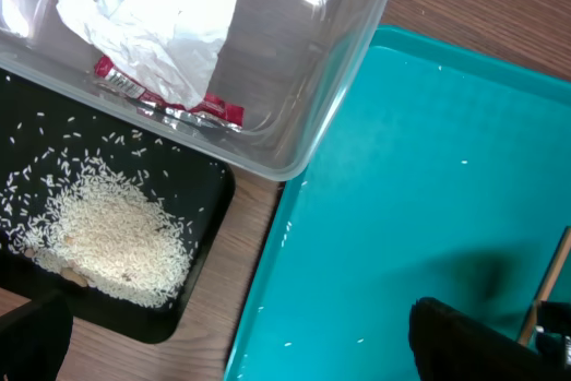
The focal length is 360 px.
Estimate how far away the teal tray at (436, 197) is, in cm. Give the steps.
Actual span ~ 27.3 cm
Edge pixels: (284, 192), (539, 280)
Span in pixels = sqrt((539 - 284)**2 + (280 - 192)**2) = 270 px
Distance = focal length * actual span / span in pixels = 360 * 27.3 / 270 = 36.4 cm
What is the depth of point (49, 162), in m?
0.337
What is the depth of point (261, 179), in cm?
34.2
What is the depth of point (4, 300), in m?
0.366
